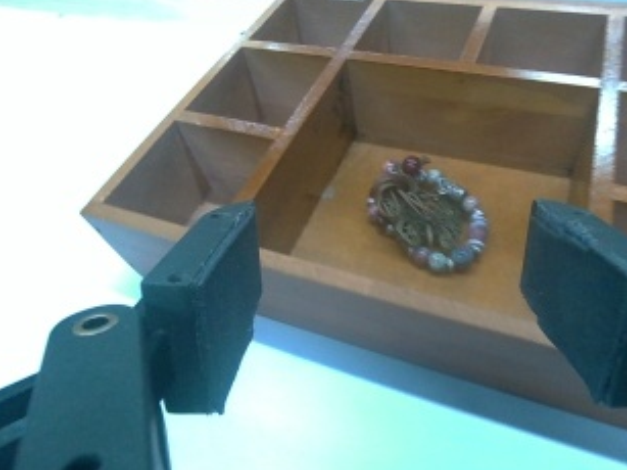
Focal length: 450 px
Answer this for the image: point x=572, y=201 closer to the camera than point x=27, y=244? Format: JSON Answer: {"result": true}
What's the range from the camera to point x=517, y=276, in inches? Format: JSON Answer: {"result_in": 7.4}
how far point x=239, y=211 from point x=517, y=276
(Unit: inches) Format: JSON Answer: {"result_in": 5.5}
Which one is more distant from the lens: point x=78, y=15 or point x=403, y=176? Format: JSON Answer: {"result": "point x=78, y=15"}
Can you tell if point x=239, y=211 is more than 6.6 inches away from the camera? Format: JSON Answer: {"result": false}
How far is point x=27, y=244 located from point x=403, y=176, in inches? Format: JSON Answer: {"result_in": 8.2}
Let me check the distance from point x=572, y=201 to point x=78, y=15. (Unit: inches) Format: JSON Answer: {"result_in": 18.7}
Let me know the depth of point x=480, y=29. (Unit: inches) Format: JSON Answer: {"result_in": 8.7}
